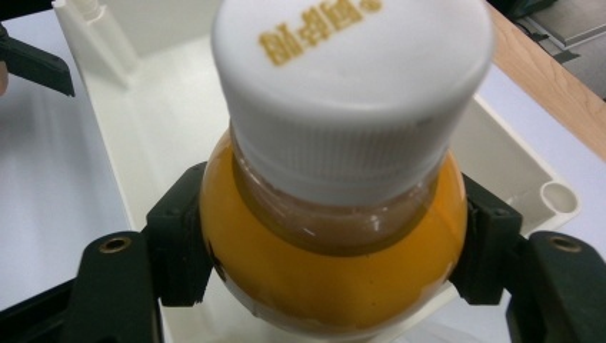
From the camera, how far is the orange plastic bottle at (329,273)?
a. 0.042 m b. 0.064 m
b
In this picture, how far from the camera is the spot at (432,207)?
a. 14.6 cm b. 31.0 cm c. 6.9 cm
c
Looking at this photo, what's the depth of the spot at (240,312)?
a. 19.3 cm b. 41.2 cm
a
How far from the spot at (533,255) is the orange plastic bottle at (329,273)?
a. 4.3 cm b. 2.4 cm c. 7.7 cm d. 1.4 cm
a
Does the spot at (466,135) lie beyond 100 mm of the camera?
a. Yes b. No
a
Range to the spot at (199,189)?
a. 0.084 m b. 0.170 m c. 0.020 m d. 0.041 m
a
